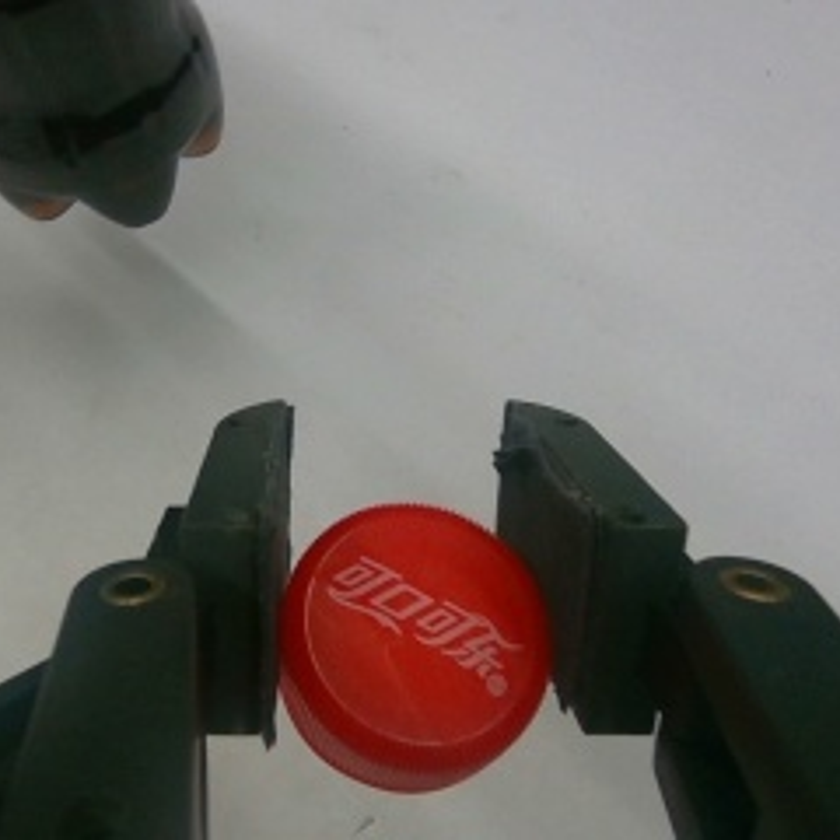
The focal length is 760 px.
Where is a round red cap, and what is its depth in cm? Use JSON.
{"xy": [414, 642], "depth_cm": 6.9}
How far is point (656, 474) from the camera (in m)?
0.203
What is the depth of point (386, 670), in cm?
6.8
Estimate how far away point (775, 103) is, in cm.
25.6
